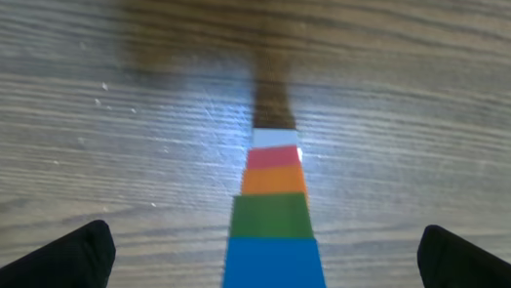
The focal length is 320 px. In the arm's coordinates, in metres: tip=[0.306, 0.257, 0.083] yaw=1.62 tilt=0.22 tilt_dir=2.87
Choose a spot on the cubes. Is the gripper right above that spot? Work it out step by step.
Cubes: pixel (273, 227)
Going straight down, the gripper lands at: (267, 237)
Error right in the picture ≈ 0.002 m
Error up in the picture ≈ 0.000 m
Picture right, in the arm's axes = (cos(yaw), sin(yaw)) = (cos(1.62), sin(1.62)) = (-0.049, 0.999)
Picture up, in the arm's axes = (-sin(yaw), cos(yaw)) = (-0.999, -0.049)
Move = error right · picture right + error up · picture up = 0.002 · (-0.049, 0.999) + 0.000 · (-0.999, -0.049) = (0.000, 0.002) m
New position = tip + move = (0.306, 0.257) + (0.000, 0.002) = (0.306, 0.259) m
Length of the move = √(0.000² + 0.002²) = 0.002 m
Lined up (within 0.02 m)? 0.002 < 0.02, so yes
